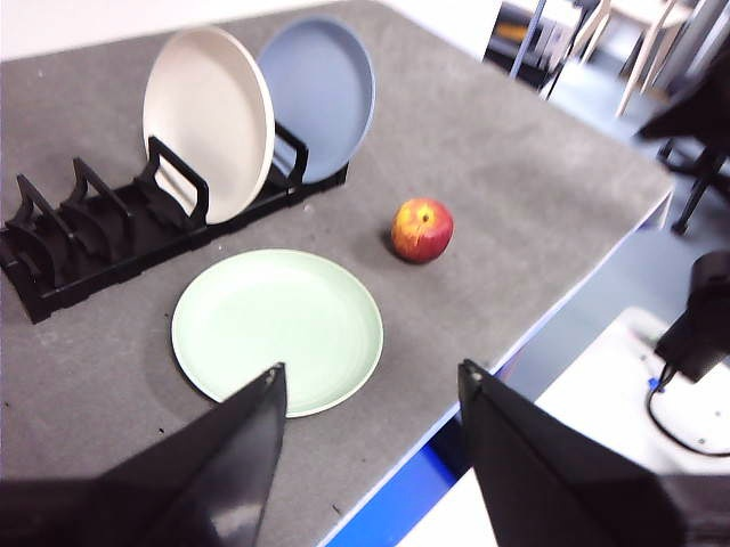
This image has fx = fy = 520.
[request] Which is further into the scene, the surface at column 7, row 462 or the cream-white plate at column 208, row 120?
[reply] The cream-white plate at column 208, row 120
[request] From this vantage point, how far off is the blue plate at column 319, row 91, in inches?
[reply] About 25.9 inches
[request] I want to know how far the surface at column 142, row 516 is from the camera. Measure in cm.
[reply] About 6.5 centimeters
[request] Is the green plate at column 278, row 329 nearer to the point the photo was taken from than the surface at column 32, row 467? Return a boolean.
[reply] False
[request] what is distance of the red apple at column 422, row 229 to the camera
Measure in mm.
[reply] About 595 millimeters
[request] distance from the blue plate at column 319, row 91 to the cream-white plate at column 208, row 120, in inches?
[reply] About 5.9 inches
